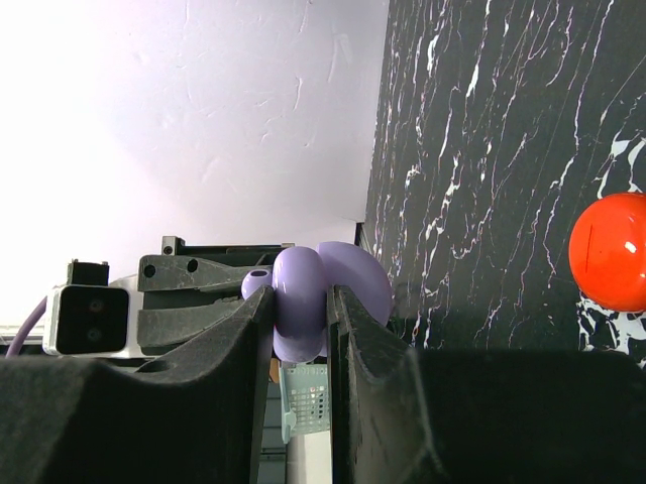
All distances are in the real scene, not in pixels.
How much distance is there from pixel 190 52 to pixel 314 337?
685 mm

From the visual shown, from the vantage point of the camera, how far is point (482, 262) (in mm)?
309

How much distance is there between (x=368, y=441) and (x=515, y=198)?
0.808 feet

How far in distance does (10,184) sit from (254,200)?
0.48 m

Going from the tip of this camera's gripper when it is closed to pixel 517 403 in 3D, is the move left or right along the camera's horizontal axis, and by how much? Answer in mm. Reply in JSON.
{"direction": "right", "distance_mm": 24}

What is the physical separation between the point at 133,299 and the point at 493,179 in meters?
0.27

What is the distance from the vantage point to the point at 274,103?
722mm

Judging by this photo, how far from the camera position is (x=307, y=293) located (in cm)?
13.9

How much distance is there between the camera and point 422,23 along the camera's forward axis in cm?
46.2

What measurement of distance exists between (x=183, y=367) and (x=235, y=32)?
2.346 ft

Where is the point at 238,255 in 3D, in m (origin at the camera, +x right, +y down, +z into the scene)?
(-0.054, 0.006, 0.250)

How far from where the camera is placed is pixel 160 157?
0.77 metres

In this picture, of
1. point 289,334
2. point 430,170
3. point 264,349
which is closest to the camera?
point 264,349

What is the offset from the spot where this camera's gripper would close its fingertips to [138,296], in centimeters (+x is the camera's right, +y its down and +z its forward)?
(-11.5, 1.7, 11.3)

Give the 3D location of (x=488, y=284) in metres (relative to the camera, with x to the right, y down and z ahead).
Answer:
(0.124, 0.030, 0.300)

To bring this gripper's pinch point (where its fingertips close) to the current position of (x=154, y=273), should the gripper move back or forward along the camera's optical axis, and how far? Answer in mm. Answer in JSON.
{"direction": "forward", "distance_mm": 91}

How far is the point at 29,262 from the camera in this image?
86.0cm

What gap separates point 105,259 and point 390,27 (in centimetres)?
73.5

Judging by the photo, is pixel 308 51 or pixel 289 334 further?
pixel 308 51

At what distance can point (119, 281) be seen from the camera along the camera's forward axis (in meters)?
0.27

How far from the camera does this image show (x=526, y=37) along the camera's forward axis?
25.4 centimetres

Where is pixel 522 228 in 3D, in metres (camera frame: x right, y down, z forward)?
(0.129, -0.011, 0.257)

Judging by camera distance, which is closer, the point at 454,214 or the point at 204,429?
the point at 204,429

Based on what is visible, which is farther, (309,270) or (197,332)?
(197,332)

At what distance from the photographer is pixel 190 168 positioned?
2.555 ft

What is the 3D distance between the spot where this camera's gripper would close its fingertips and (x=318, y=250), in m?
0.02

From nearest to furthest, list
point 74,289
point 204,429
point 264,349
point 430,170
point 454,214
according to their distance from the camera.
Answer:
point 204,429
point 264,349
point 74,289
point 454,214
point 430,170
